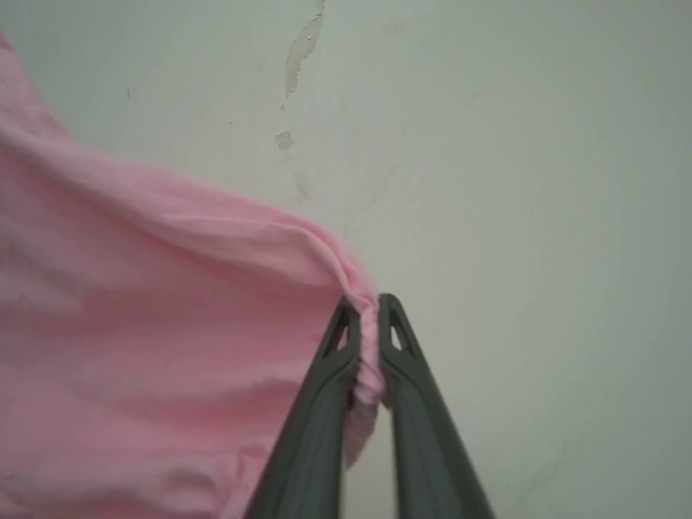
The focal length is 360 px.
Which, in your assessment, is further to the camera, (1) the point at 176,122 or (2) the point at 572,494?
(1) the point at 176,122

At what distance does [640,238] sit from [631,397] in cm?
11.8

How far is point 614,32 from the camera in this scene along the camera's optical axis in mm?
265

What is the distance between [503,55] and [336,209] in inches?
7.32

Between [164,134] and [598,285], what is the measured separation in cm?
39.1

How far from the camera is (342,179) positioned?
29.8 centimetres

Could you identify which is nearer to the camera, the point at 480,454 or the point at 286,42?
the point at 480,454

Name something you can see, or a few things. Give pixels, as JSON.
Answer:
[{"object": "garment", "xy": [92, 324]}]

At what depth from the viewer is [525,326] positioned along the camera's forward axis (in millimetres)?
259

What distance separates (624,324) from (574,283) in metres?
0.044

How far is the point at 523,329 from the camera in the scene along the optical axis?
259 mm

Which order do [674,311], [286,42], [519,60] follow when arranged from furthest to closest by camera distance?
[286,42]
[519,60]
[674,311]

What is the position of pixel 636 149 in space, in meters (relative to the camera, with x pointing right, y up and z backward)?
(0.224, 0.085, -0.255)

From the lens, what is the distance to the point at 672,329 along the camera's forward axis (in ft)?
0.782

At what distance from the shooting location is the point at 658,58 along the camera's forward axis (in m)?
0.256

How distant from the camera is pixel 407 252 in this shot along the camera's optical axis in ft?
0.925

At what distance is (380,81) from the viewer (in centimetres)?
29.5

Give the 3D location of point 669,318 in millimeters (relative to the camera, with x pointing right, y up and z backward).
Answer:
(237, -44, -240)
